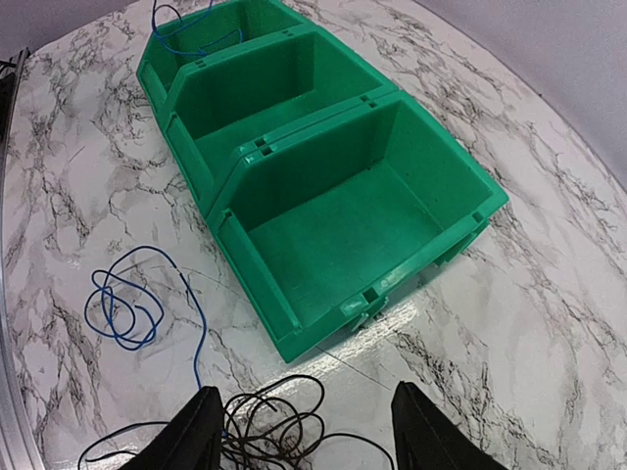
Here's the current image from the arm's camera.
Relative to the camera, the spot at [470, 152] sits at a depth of 32.1 centimeters.
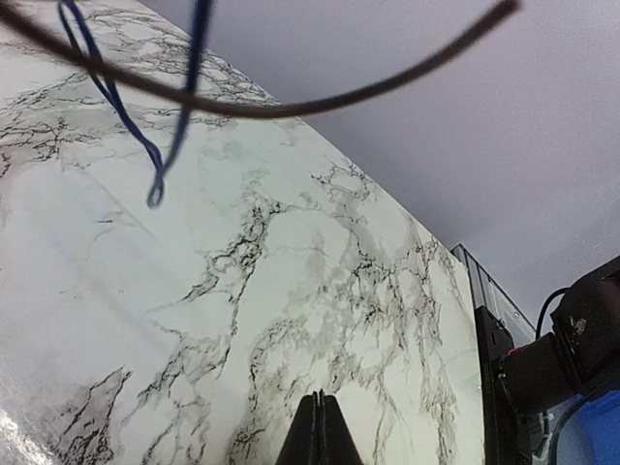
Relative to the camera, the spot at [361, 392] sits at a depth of 15.0 centimeters.
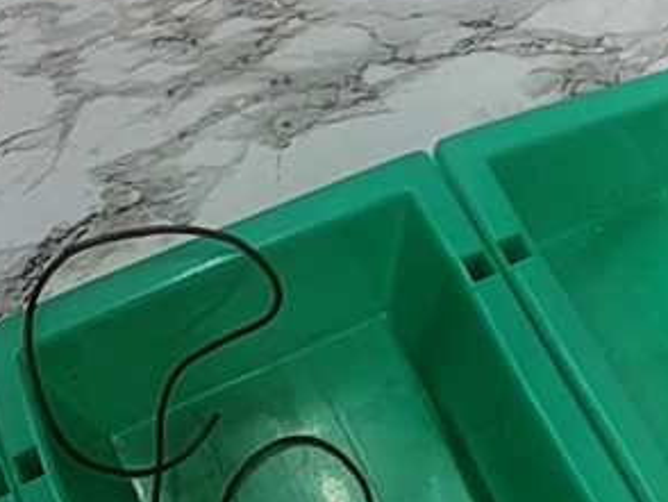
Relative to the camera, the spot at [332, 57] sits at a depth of 30.6 centimeters.
